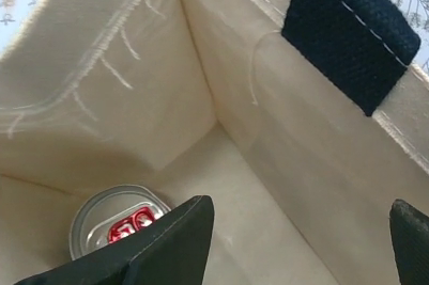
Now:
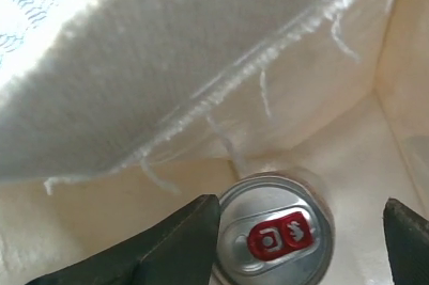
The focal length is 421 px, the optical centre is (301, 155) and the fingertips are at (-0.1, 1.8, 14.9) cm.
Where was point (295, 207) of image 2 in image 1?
[143, 205]
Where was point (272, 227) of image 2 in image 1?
[126, 224]
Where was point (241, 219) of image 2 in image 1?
[103, 222]
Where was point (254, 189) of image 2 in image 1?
[116, 196]
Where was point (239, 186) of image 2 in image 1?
[103, 193]
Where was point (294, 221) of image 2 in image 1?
[143, 215]
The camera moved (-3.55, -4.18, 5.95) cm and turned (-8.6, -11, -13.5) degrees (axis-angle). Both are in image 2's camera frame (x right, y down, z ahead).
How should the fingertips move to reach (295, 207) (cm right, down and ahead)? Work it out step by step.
Match in image 1: (143, 205)
Lens distortion: small
With the camera's turn undone = (143, 205) rotated by (8.6, 11, 13.5) degrees = (230, 114)
Disparity in y = 114 - 207 = -93 px
Pixels from centre = 114 - 155 = -41 px
Depth = (focal length * move down - pixels from centre * move ahead) / disparity = (421 * (-4.18) - (-41) * 5.95) / (-93) = (-1759.78 - (-243.95)) / (-93) = -1515.83 / (-93) = 16.3 cm
Right of the camera = (x - centre x) * depth / focal length = (295 - 301) * 16.3 / 421 = -0.2 cm
Down from the camera = (y - centre y) * depth / focal length = (207 - 155) * 16.3 / 421 = 2.0 cm
Offset = (right, down, depth) - fingertips = (-0.2, 2.0, 16.3) - (-0.1, 1.8, 14.9) = (-0.1, 0.2, 1.4) cm
Would the fingertips close on that exact spot? maybe
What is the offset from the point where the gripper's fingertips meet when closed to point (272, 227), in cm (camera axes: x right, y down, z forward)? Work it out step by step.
Match in image 1: (126, 224)
Lens distortion: small
With the camera's turn undone = (126, 224) rotated by (8.6, 11, 13.5) degrees = (212, 128)
Disparity in y = 128 - 227 = -99 px
Pixels from centre = 128 - 155 = -27 px
Depth = (focal length * move down - pixels from centre * move ahead) / disparity = (421 * (-4.18) - (-27) * 5.95) / (-99) = (-1759.78 - (-160.65)) / (-99) = -1599.13 / (-99) = 16.2 cm
Right of the camera = (x - centre x) * depth / focal length = (272 - 301) * 16.2 / 421 = -1.1 cm
Down from the camera = (y - centre y) * depth / focal length = (227 - 155) * 16.2 / 421 = 2.8 cm
Offset = (right, down, depth) - fingertips = (-1.1, 2.8, 16.2) - (-0.1, 1.8, 14.9) = (-1.0, 1.0, 1.3) cm
Would the fingertips close on that exact spot? maybe
